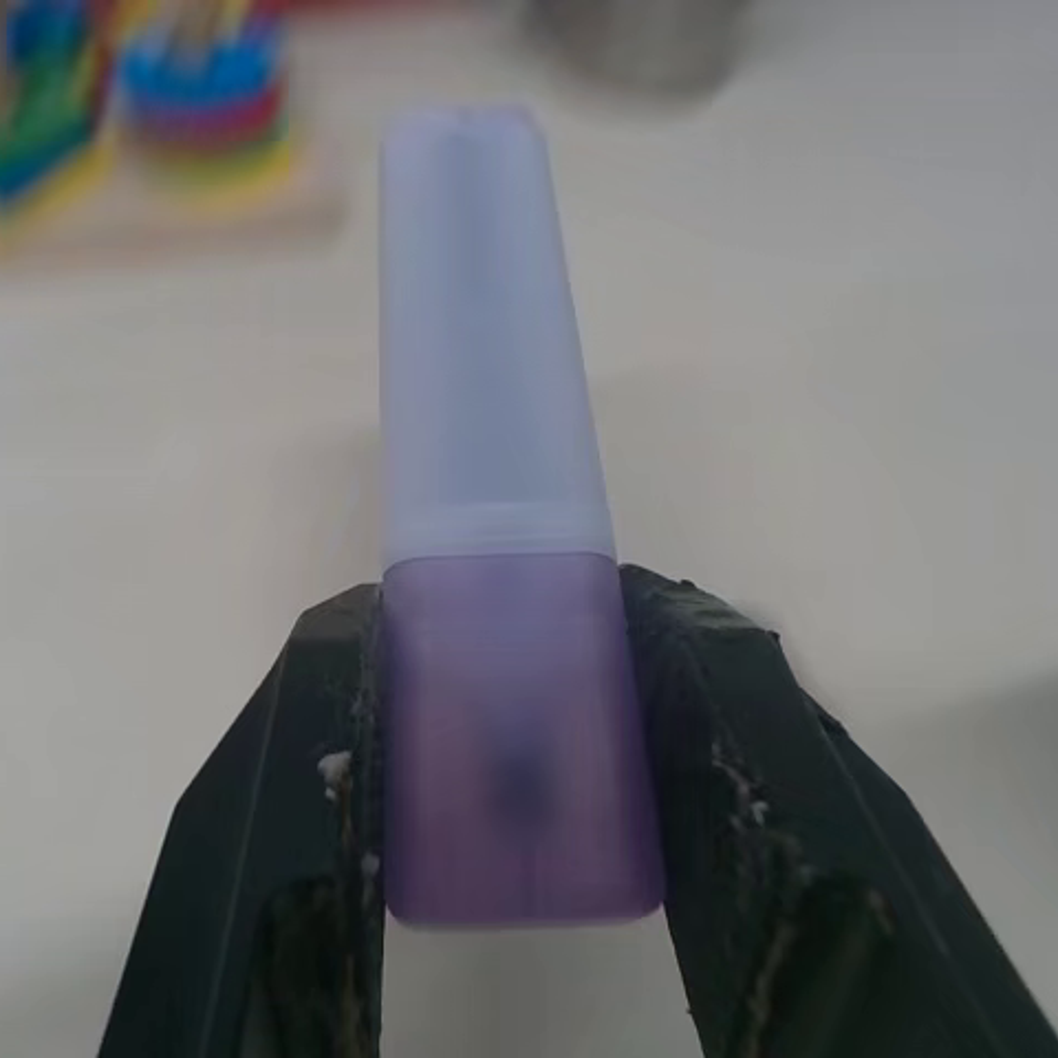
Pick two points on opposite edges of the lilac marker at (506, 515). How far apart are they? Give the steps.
True span ~ 2.5 cm
Endpoints: (385, 517), (610, 515)
Span in pixels = sqrt((610 - 385)**2 + (517 - 515)**2) = 225 px
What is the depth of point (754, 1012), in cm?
6.2
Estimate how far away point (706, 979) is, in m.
0.068
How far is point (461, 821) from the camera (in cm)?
7.9
